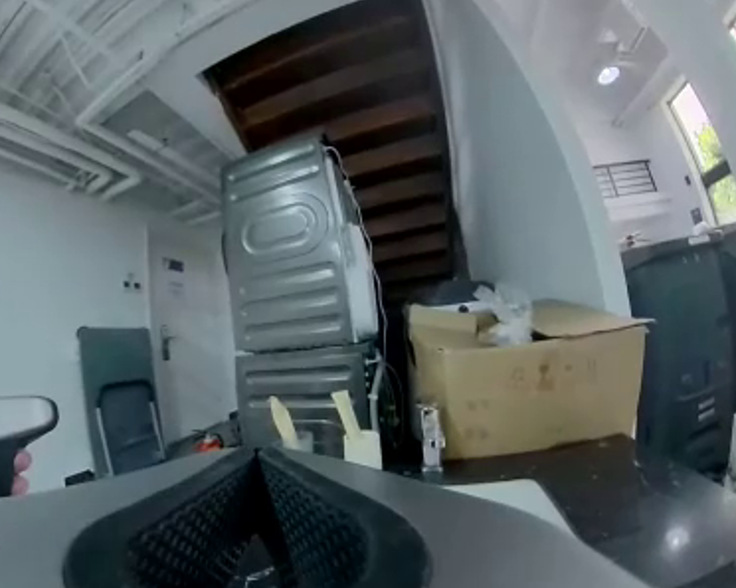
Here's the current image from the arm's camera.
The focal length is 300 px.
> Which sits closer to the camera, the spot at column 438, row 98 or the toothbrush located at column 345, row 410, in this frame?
The toothbrush located at column 345, row 410
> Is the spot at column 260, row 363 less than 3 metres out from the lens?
Yes
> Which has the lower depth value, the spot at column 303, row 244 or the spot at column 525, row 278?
The spot at column 303, row 244
